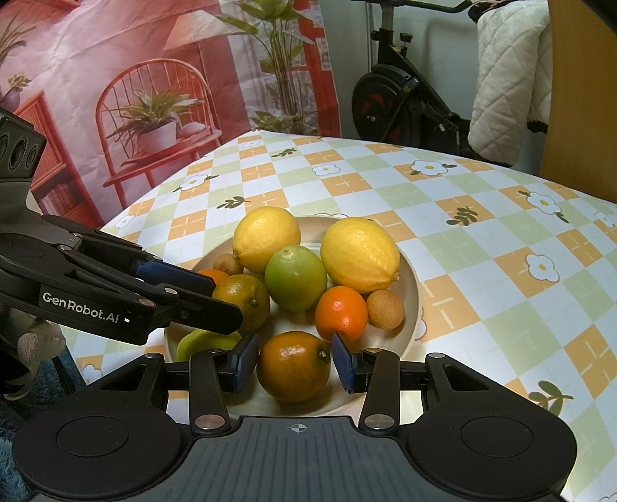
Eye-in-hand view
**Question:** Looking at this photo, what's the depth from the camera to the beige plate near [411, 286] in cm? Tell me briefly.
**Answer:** 19.8 cm or so.

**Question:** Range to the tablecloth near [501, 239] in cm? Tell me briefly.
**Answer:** Roughly 24.5 cm from the viewpoint.

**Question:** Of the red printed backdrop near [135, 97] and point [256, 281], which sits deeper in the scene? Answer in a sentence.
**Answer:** The red printed backdrop near [135, 97] is more distant.

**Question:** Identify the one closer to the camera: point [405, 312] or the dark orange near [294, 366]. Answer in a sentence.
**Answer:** The dark orange near [294, 366] is closest.

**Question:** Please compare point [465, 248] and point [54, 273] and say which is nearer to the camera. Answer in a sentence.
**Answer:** Point [54, 273] is in front.

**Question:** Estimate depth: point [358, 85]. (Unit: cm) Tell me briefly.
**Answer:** Maybe 119.1 cm.

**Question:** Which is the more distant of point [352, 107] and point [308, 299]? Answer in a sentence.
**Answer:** Point [352, 107] is more distant.

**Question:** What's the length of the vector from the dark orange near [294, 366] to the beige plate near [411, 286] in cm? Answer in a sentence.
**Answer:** They're about 11.2 cm apart.

